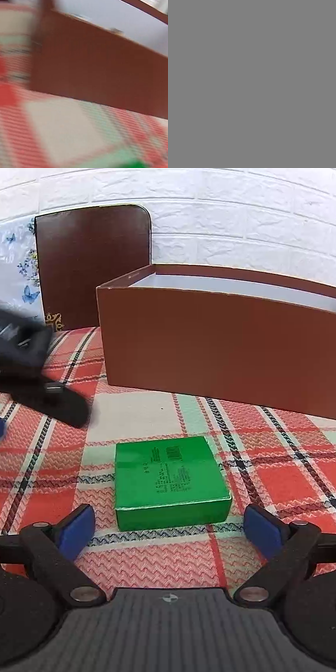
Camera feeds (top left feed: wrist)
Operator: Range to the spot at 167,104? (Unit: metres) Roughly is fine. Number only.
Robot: 0.31
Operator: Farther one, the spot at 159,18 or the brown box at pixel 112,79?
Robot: spot at 159,18
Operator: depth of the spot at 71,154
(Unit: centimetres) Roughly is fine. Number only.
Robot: 21
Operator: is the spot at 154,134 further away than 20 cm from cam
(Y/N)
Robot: Y
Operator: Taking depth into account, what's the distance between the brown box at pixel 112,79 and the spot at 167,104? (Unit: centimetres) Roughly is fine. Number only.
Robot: 11
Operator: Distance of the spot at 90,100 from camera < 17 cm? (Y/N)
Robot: N
